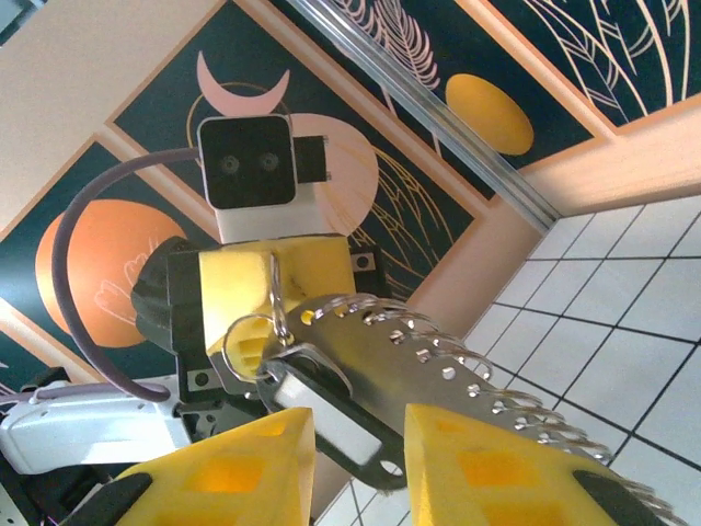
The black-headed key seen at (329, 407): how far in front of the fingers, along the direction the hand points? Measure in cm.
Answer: 2.0
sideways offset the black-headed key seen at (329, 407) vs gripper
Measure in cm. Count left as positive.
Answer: 0.8
